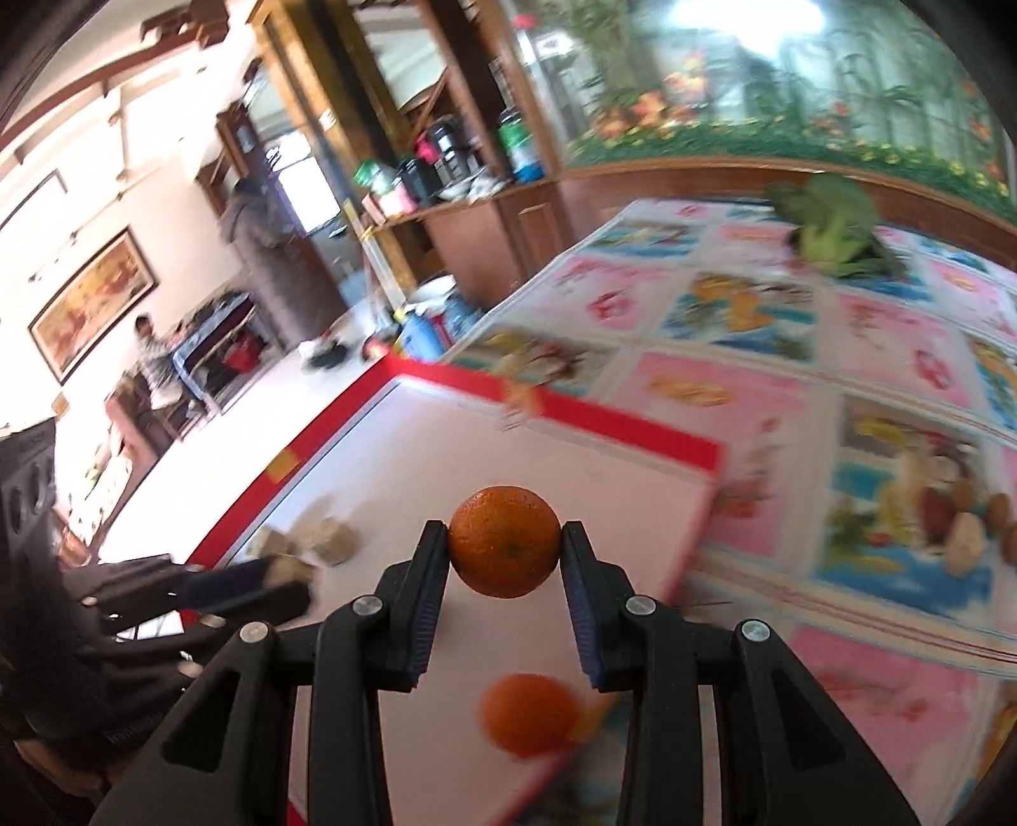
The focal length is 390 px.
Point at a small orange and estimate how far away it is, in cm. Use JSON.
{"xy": [503, 534], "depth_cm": 10.4}
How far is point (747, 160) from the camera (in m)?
0.735
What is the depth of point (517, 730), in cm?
9.6
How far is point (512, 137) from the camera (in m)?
1.062
